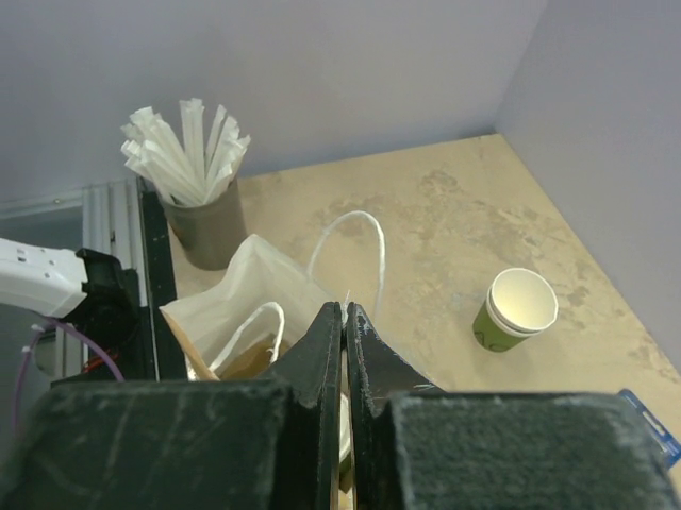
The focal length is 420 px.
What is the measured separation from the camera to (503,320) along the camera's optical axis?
0.53 metres

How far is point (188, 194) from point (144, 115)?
0.11 metres

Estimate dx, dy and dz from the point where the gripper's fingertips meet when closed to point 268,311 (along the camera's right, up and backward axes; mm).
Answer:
(-86, -37, -307)

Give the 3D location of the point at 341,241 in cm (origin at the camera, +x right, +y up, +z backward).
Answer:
(-1.4, 3.4, -71.9)

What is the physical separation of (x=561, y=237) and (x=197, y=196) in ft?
2.06

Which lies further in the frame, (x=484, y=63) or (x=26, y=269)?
(x=484, y=63)

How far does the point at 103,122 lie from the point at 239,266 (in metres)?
0.44

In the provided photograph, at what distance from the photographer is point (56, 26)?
0.52 meters

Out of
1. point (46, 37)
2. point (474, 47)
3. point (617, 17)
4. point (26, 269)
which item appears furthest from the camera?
point (474, 47)

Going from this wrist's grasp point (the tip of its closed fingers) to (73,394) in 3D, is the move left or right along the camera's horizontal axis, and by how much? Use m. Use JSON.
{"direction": "left", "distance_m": 0.021}

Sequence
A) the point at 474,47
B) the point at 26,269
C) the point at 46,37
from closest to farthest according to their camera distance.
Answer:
the point at 26,269, the point at 46,37, the point at 474,47

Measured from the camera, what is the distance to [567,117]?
2.402ft

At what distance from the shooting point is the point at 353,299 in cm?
66.1

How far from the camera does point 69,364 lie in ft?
1.84

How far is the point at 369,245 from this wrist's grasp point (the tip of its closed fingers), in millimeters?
572

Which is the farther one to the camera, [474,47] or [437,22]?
[474,47]

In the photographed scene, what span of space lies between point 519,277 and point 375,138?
43.7 centimetres

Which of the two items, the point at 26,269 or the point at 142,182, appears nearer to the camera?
the point at 26,269

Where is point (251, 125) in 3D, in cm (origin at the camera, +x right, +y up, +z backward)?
(-17.1, 23.8, -73.3)

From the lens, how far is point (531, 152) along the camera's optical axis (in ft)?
2.75

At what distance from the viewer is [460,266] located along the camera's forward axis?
71.0cm

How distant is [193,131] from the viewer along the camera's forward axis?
0.56m

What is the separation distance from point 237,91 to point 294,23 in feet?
0.45

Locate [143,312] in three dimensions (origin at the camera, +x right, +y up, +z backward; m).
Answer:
(-0.303, -0.076, -0.613)

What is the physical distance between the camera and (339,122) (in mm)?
789

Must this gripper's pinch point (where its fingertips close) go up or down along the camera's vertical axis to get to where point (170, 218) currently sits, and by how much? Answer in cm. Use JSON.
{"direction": "up", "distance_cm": 7.7}

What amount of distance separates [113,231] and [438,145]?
637mm
